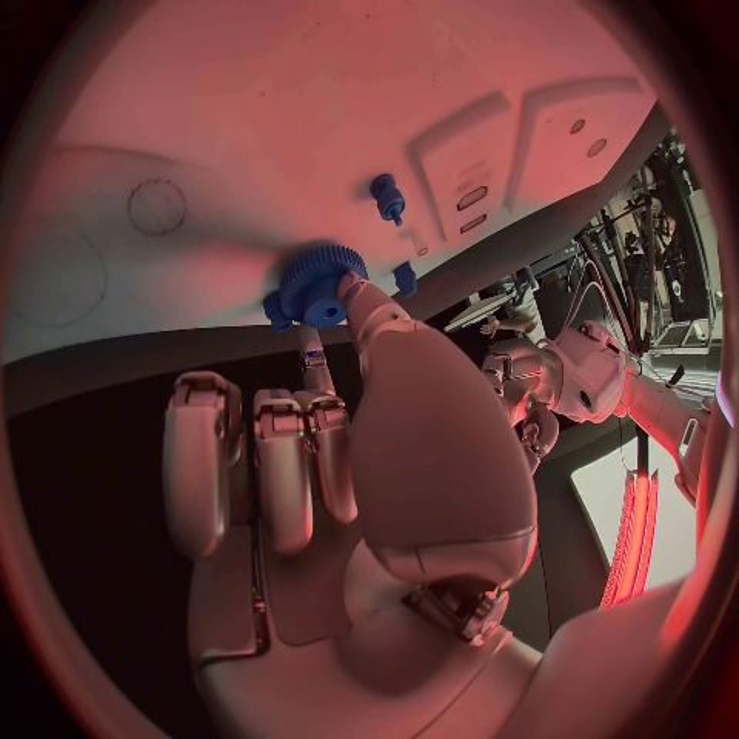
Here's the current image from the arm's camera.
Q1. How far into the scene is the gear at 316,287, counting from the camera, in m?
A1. 0.120m

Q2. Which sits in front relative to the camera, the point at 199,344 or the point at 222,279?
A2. the point at 222,279

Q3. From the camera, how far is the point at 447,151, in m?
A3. 0.071m

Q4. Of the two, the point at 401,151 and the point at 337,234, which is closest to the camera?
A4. the point at 401,151

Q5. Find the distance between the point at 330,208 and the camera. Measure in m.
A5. 0.093m

